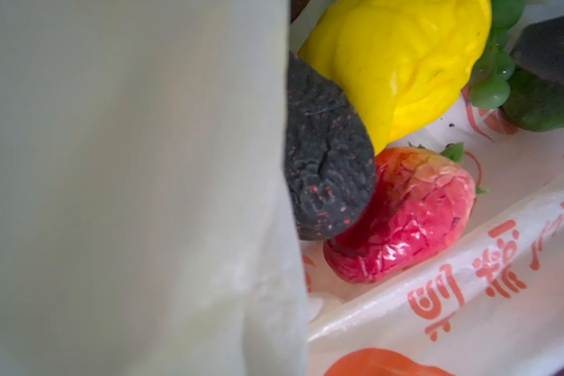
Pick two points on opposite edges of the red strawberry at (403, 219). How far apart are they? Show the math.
Real span: about 5.6 cm
Edges: (366, 282), (442, 155)
Span in the image = sqrt((442 - 366)^2 + (282 - 155)^2) = 148 px
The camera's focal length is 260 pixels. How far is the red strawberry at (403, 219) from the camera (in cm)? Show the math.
Depth = focal length * real span / span in the image = 260 * 5.6 / 148 = 9.8 cm
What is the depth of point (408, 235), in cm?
9.6
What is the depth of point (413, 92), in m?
0.085
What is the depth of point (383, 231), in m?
0.098
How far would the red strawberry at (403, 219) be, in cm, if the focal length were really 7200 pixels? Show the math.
Depth = focal length * real span / span in the image = 7200 * 5.6 / 148 = 272.4 cm
